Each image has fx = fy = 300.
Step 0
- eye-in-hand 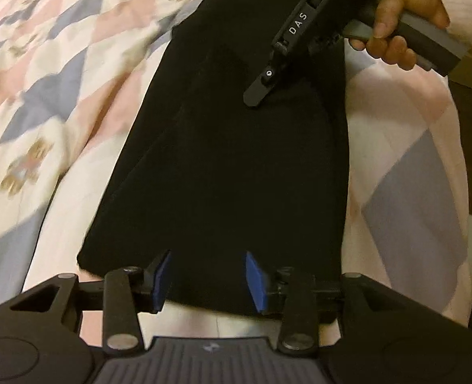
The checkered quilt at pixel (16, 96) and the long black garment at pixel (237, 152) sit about 0.370 m from each other.
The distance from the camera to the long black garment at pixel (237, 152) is 0.274 m.
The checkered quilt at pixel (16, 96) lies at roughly 0.361 m from the camera.
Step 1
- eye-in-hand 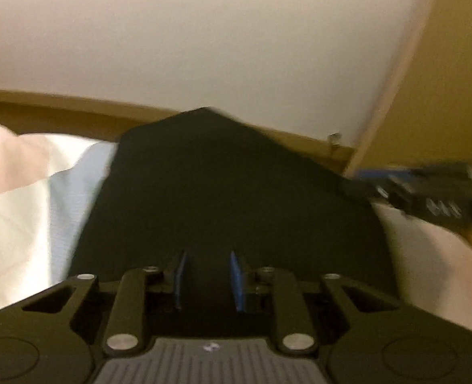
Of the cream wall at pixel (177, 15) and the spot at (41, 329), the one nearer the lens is the spot at (41, 329).
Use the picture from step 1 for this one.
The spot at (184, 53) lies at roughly 1.046 m from the camera.
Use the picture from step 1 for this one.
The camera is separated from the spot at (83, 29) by 0.955 m.
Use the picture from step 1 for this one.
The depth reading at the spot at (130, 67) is 1.100 m.
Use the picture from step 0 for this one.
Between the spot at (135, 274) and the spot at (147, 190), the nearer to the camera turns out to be the spot at (135, 274).
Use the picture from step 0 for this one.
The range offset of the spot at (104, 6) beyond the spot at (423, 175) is 0.223 m.
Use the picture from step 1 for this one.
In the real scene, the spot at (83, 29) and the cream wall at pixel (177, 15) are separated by 0.400 m, point to point.
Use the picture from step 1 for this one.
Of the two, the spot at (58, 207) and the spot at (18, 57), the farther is the spot at (18, 57).
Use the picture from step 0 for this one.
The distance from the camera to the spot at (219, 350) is 0.060 m.
